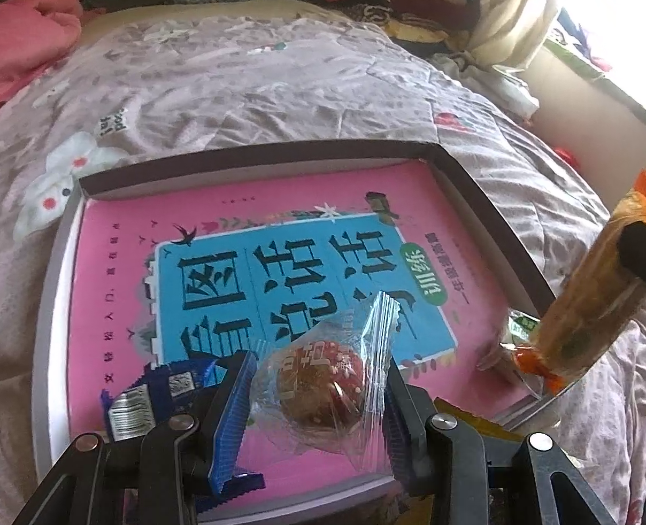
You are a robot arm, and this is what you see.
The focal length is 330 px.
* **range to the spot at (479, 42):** 1.254 metres
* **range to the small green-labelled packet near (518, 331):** 0.166 metres
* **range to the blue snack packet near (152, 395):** 0.119 metres
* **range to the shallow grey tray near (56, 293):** 0.145 metres
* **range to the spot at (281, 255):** 0.208 metres
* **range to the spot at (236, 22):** 0.624 metres
